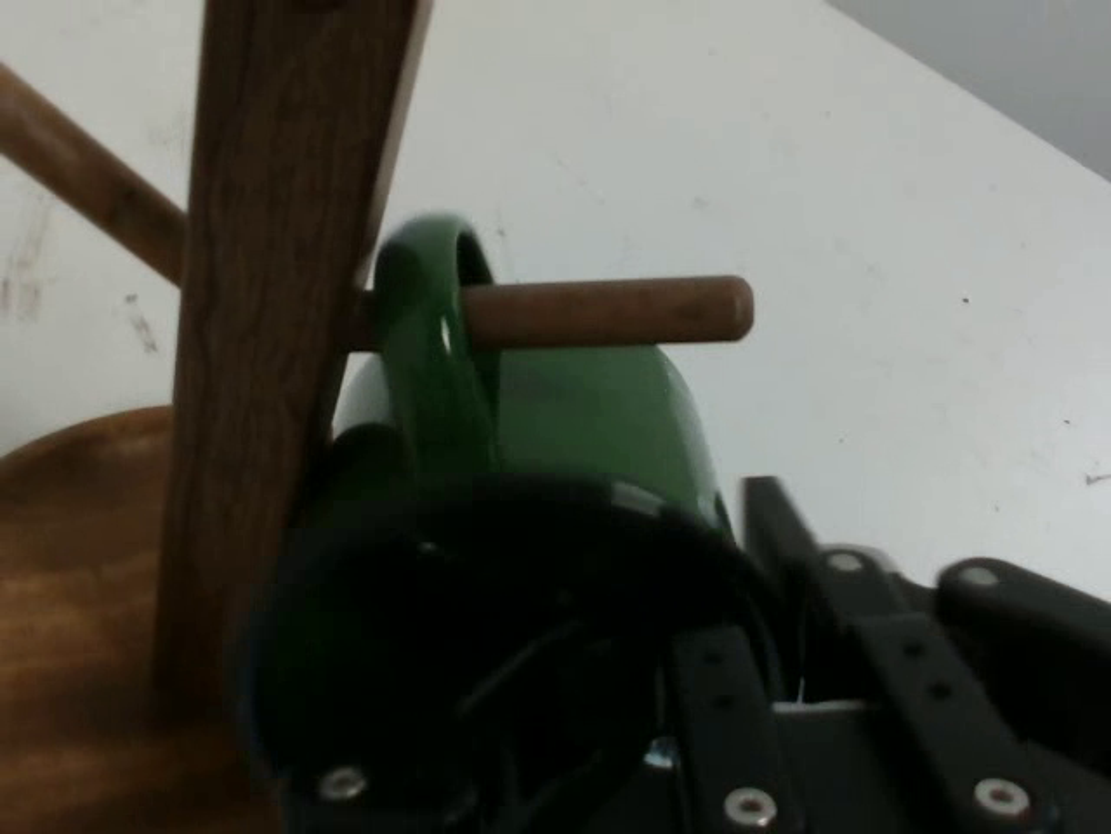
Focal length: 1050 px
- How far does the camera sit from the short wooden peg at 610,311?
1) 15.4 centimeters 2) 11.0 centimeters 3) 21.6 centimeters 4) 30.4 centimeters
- 1)
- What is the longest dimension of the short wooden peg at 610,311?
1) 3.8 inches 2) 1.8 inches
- 2)
